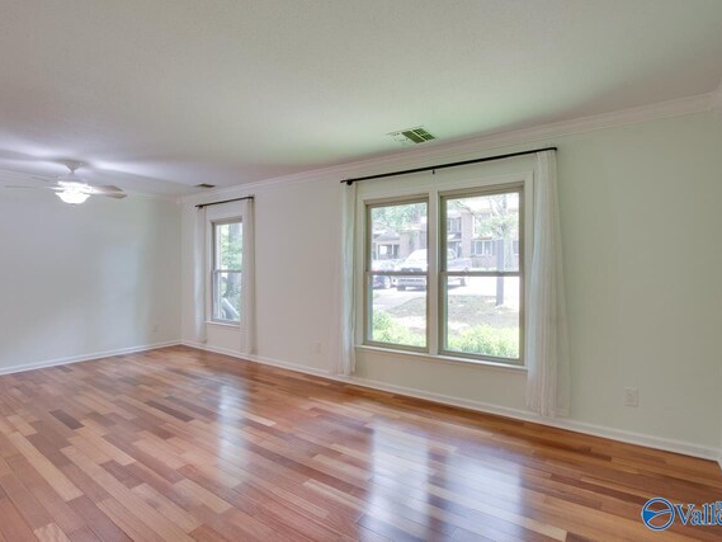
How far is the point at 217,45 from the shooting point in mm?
2017

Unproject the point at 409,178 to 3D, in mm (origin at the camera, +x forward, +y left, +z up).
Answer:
(4038, -517, 994)

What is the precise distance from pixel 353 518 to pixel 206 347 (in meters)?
4.83

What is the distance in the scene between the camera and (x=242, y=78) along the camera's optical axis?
7.82 feet

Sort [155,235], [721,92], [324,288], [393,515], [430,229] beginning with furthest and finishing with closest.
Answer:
[155,235] → [324,288] → [430,229] → [721,92] → [393,515]

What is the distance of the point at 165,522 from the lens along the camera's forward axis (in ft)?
6.57

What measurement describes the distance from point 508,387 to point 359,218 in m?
2.35

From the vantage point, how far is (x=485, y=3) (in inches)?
67.2

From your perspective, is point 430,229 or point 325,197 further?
point 325,197

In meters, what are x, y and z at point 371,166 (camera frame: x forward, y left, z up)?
(4.32, -0.12, 1.20)

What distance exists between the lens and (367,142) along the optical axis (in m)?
3.65

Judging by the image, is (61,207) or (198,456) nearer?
(198,456)

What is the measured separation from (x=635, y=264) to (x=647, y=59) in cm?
146

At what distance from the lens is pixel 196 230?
6.21 m

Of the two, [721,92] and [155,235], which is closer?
[721,92]

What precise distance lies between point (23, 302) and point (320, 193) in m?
4.14

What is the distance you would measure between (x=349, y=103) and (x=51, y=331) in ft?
17.2

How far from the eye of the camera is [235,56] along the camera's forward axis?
213cm

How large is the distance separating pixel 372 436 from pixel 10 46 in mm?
3383

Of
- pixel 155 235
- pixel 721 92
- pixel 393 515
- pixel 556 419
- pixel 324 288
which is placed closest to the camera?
pixel 393 515

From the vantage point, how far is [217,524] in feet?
6.52

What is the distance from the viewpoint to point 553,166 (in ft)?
10.3

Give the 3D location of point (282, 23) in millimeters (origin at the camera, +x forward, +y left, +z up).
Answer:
(1843, 386, 1214)
